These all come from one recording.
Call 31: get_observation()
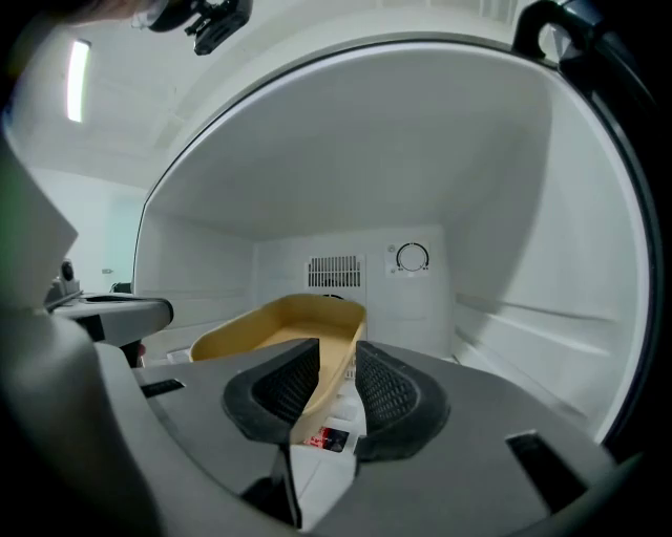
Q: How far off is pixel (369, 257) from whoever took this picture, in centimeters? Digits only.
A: 23.9
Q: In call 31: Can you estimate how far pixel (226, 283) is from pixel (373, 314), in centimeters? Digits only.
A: 25.6
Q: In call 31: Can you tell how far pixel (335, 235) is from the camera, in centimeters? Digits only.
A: 25.5
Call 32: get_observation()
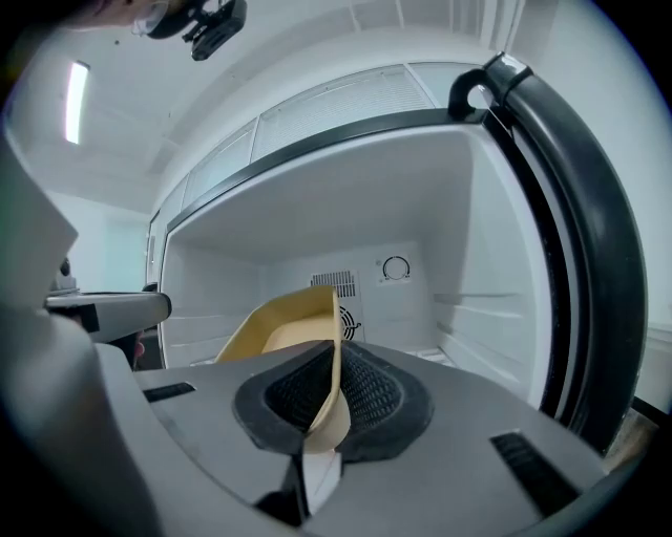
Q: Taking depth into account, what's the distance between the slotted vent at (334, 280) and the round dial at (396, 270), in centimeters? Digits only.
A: 11.4
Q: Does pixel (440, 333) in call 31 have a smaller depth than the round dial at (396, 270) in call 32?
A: Yes
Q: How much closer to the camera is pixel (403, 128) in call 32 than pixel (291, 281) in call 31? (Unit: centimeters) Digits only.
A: 20.2
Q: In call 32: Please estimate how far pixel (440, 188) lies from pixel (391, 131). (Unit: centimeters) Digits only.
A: 7.3
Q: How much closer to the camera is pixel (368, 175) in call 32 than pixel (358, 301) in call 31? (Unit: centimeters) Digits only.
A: 12.8
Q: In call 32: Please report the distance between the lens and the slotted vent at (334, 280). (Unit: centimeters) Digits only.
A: 29.8
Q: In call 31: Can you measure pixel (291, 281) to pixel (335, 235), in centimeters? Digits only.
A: 11.5
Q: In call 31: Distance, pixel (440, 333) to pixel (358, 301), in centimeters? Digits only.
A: 13.1
